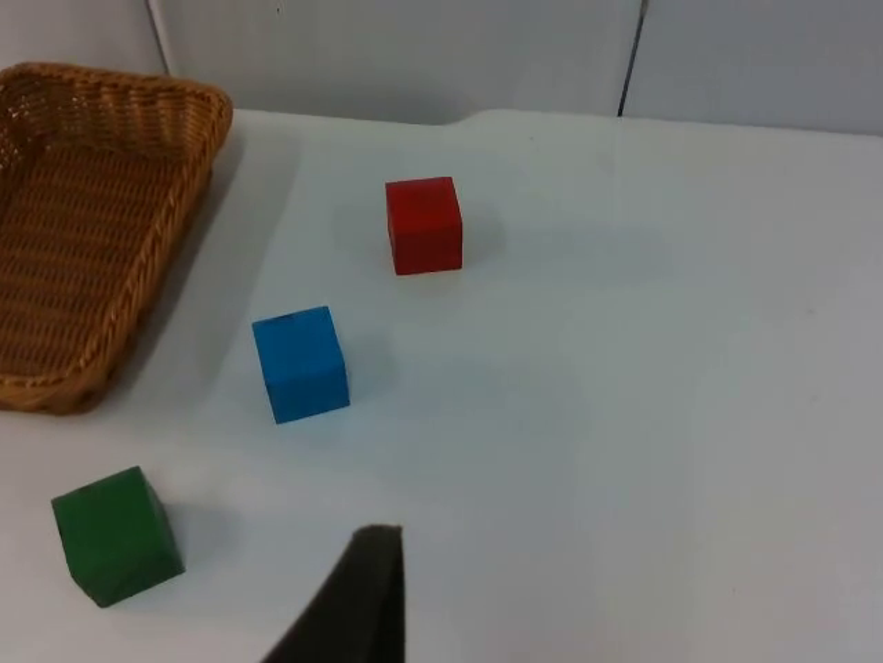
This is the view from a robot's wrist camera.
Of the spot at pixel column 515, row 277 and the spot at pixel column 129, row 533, the spot at pixel column 515, row 277 is lower.
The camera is 0.470 metres above the table.
